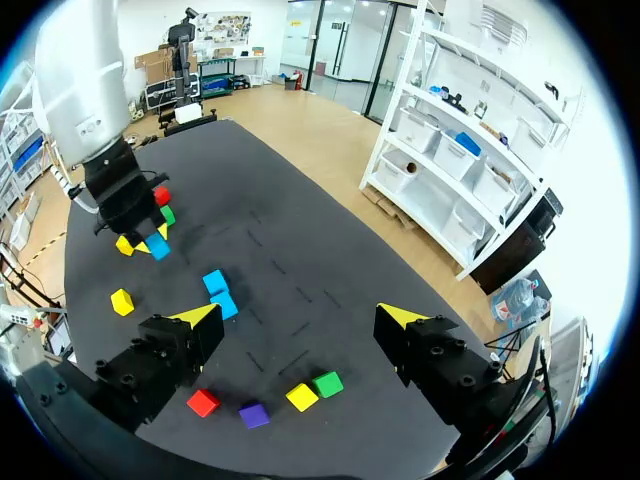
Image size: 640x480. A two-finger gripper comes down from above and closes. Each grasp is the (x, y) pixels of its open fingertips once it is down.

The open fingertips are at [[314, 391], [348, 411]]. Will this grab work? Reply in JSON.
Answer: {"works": false, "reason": "finger_hits_object"}

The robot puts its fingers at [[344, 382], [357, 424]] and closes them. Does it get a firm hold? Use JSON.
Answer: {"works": false, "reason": "slips"}

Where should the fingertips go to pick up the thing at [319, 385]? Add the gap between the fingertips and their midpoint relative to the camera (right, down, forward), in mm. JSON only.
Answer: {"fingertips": [[307, 392], [340, 375]], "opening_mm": 54, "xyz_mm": [25, 214, 244]}

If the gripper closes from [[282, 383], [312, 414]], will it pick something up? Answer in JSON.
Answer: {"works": true}

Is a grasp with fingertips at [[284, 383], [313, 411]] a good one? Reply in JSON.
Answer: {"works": true}

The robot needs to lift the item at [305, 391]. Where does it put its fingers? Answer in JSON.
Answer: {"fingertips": [[286, 383], [313, 411]]}

